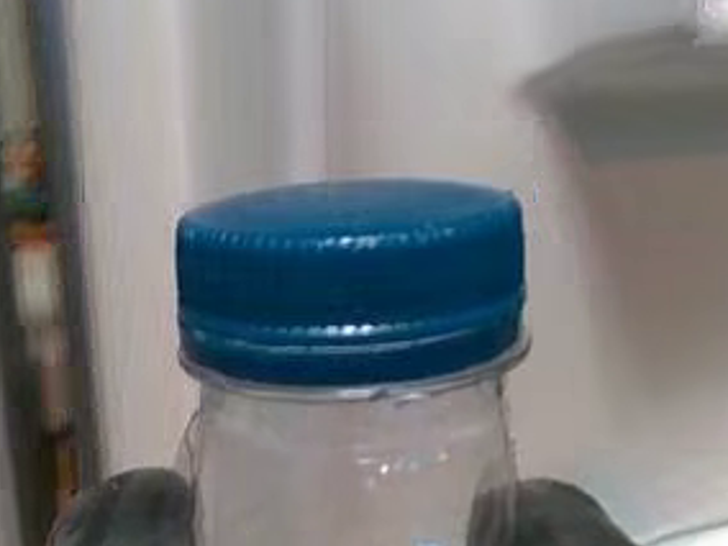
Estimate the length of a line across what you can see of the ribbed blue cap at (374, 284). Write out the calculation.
True span: about 2.7 cm
Edge pixels: (178, 284), (524, 284)
Apparent span = 524 - 178 = 346 px
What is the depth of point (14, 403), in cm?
36.5
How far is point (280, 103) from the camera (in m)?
0.340
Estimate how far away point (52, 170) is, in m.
0.327
